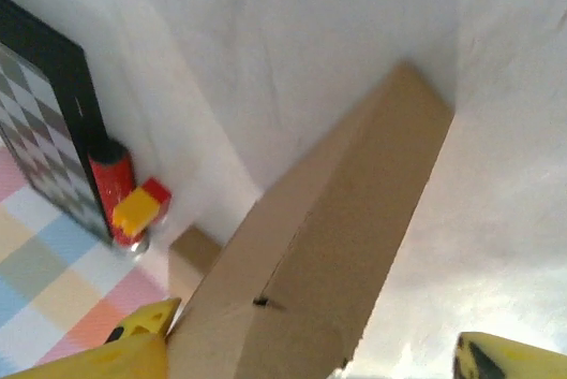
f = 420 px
1. For the brown cardboard box at 278,315 to end up at the red cylinder at 108,157, does it shift right or left?
(1) right
(2) left
2
2. Does the brown cardboard box at 278,315 lie closer to the camera than the red cylinder at 108,157, or farther from it?
(1) closer
(2) farther
1
3. which way does the brown cardboard box at 278,315 move in the image to get to the red cylinder at 108,157, up or down?
(1) down
(2) up
2
